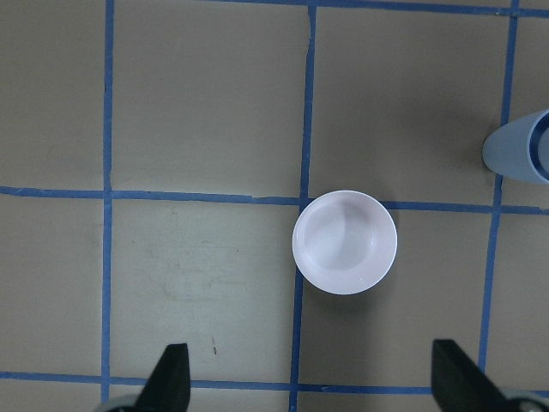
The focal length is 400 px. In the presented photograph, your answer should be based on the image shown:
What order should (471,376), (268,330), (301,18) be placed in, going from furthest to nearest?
(268,330), (301,18), (471,376)

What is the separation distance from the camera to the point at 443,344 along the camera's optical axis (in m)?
0.139

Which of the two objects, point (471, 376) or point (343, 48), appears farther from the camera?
point (343, 48)

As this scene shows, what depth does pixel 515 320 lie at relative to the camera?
50.5cm

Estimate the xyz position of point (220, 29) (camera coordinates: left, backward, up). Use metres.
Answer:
(0.067, -0.472, 0.211)

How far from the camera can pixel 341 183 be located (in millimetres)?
489

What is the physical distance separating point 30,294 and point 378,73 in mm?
508

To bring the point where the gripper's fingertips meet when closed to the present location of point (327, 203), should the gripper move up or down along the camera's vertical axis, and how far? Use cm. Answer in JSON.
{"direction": "up", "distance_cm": 6.2}

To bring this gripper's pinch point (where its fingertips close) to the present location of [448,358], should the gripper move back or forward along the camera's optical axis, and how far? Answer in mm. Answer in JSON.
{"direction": "back", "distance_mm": 29}

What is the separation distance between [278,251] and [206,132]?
0.556 ft

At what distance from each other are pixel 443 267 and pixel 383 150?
165 millimetres

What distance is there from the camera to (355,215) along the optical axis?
1.589 feet

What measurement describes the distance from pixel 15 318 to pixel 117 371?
143mm

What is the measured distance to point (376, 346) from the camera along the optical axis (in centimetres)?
50.5

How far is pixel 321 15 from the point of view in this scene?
47.2 cm

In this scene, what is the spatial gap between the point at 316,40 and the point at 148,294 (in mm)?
372

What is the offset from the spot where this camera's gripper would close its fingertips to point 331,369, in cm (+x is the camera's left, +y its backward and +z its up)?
(-5.7, -34.7, -14.9)

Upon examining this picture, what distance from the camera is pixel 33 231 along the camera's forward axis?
1.602 ft

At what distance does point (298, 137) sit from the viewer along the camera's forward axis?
483 millimetres

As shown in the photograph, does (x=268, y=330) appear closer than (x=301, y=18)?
No

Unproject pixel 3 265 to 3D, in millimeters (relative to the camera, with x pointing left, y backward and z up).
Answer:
(338, -491, -72)

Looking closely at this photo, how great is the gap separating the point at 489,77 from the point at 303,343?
1.308 feet

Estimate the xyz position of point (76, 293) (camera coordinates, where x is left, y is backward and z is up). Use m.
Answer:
(0.249, -0.496, -0.108)

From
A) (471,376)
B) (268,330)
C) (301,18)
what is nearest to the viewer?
(471,376)

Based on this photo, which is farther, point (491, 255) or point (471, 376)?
point (491, 255)

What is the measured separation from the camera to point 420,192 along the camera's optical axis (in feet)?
1.609

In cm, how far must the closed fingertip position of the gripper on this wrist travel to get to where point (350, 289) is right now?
30.7
